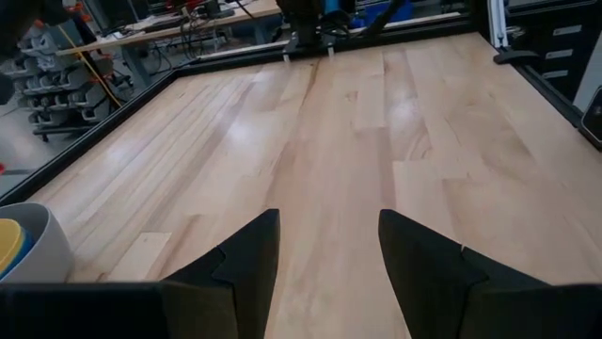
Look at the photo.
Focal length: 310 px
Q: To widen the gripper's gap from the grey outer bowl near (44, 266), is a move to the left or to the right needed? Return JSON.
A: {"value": "right"}
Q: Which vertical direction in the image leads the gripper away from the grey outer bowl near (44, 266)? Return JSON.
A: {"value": "up"}
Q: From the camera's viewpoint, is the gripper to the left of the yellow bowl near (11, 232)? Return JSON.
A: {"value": false}
